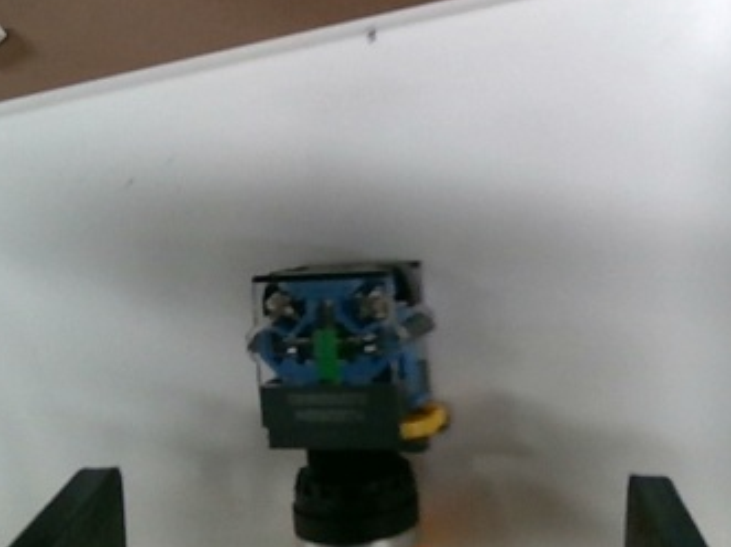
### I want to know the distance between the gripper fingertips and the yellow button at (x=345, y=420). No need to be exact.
The fingertips are 3 cm from the yellow button at (x=345, y=420).

